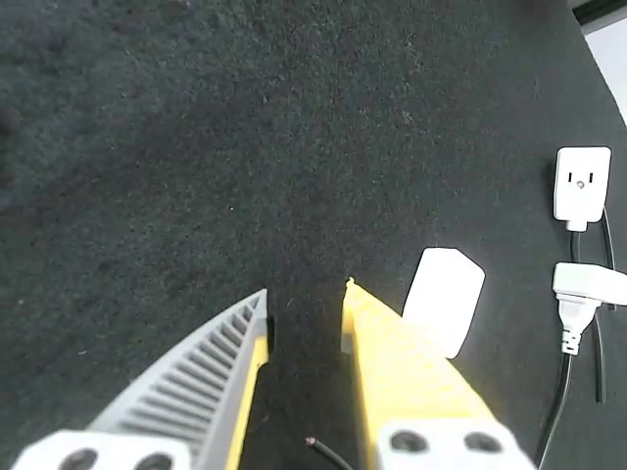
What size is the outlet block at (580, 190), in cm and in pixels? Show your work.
True span ≈ 5.5 cm
Edges: (576, 230), (585, 147)
Span in pixels = √((585 - 576)² + (230 - 147)²) = 83 px
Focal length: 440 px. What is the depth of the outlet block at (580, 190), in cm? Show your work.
Distance = focal length × true span / span in pixels = 440 × 5.5 / 83 = 29.2 cm
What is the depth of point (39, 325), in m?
0.139
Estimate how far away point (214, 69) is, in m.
0.179
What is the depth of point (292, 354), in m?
0.185
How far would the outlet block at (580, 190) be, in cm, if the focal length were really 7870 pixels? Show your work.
Distance = focal length × true span / span in pixels = 7870 × 5.5 / 83 = 521.5 cm
